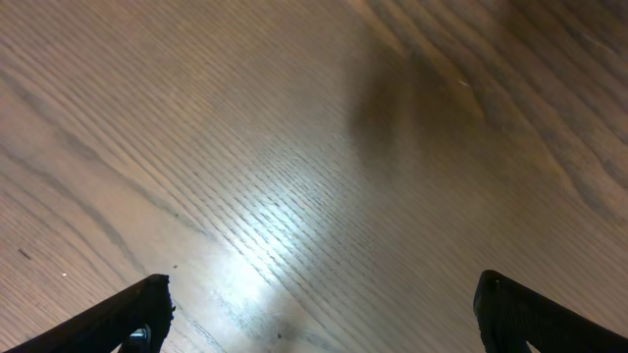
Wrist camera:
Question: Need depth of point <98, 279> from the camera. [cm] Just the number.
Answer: 26

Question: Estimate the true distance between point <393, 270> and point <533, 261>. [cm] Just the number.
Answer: 9

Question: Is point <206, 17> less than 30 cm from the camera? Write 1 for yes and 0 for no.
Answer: 1

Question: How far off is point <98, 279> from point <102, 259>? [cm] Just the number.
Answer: 2

